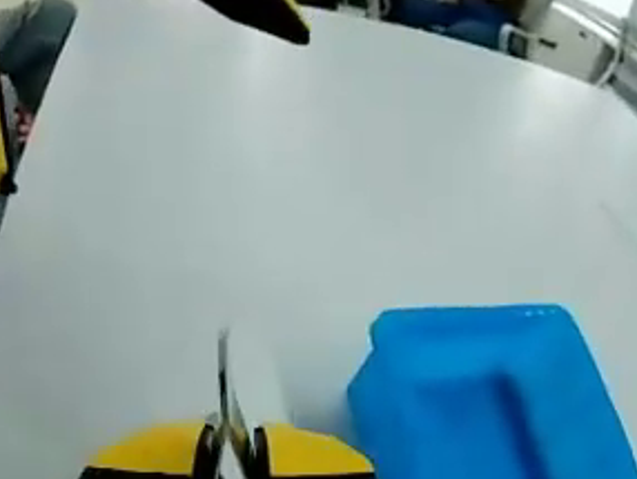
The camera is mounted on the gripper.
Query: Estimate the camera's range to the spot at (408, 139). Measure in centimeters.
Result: 42.5 cm
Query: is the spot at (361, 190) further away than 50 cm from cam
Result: nope
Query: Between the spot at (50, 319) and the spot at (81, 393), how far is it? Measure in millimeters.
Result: 42 mm
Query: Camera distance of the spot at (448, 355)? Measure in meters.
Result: 0.218 m
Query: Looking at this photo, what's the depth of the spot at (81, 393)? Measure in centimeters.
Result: 17.4 cm
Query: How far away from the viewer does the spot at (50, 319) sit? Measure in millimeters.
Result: 192 mm
